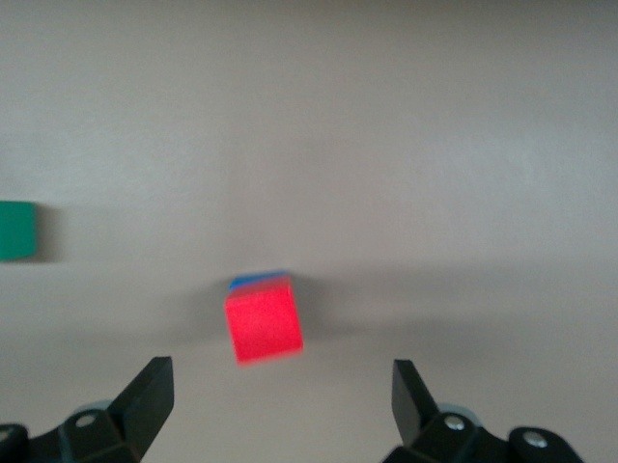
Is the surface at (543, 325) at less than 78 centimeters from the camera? Yes
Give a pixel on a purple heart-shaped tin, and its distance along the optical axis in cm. Purple heart-shaped tin not found
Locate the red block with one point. (264, 320)
